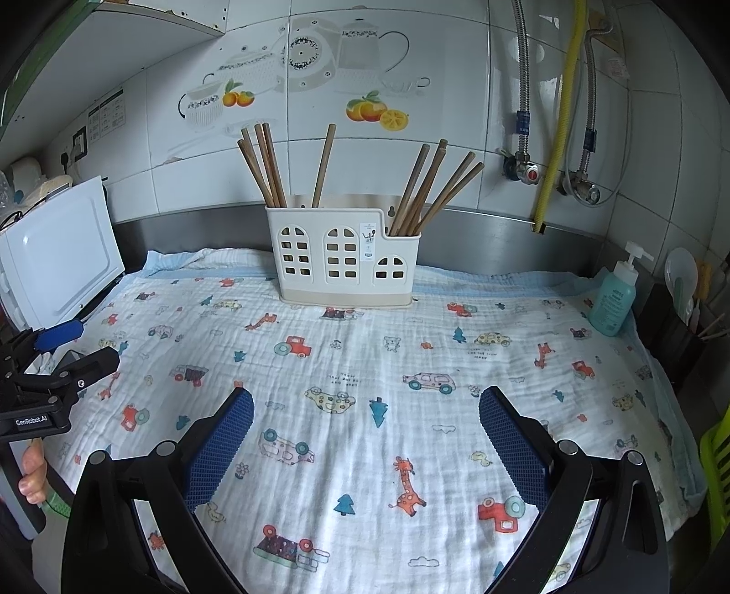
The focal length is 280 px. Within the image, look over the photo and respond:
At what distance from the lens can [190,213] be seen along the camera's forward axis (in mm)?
456

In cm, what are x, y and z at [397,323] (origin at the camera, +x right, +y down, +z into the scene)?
(4.4, 1.7, 36.4)

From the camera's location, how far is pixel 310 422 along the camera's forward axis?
0.795ft

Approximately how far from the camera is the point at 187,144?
39.1 centimetres

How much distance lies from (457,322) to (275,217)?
273 mm

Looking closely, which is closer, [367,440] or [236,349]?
[367,440]

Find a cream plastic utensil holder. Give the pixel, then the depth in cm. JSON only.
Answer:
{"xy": [346, 255], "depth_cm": 34.4}

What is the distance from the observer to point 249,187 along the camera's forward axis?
0.45 metres

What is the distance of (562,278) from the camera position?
45.6 centimetres

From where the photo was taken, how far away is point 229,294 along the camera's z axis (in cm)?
41.1

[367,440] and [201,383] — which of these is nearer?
[367,440]

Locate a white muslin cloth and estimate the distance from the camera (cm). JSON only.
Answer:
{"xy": [410, 365], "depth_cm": 30.6}

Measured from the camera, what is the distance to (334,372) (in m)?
0.29

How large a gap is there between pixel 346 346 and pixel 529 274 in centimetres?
38.1

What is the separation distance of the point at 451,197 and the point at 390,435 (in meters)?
0.26

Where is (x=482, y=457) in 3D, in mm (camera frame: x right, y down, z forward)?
(106, 130, 210)

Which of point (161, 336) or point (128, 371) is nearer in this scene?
point (128, 371)

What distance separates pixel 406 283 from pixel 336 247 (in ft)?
0.35

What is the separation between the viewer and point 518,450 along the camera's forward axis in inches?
2.67
